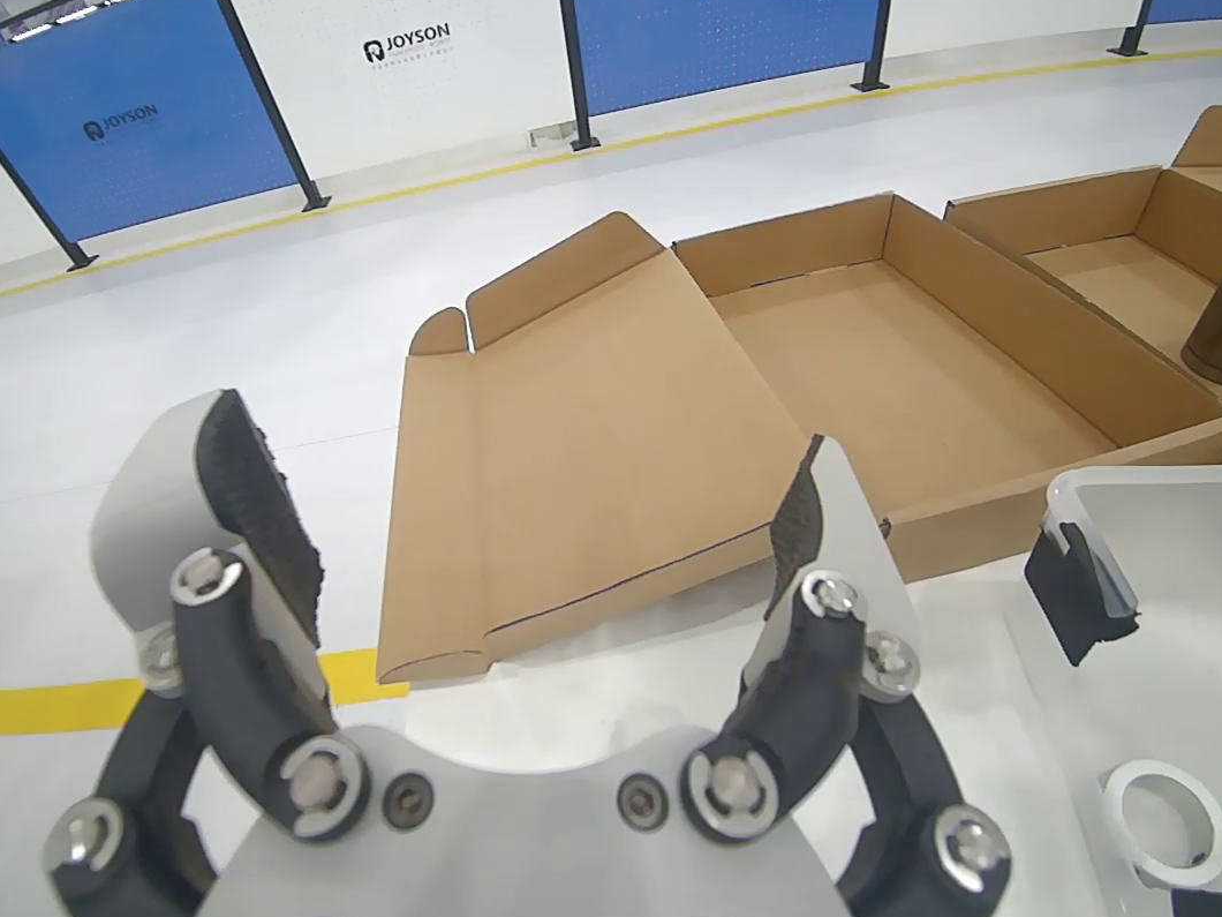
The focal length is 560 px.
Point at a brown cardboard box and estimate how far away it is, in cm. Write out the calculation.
Position in the image: (611, 452)
Opposite edges: (395, 475), (1109, 322)
Apparent size = sqrt((1109 - 395)**2 + (475 - 322)**2) = 730 px
Real size ~ 48.5 cm
Distance = focal length * real size / apparent size = 560 * 48.5 / 730 = 37.2 cm
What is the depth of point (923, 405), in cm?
38.1
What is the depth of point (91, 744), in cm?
94.2
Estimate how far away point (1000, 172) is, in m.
1.783
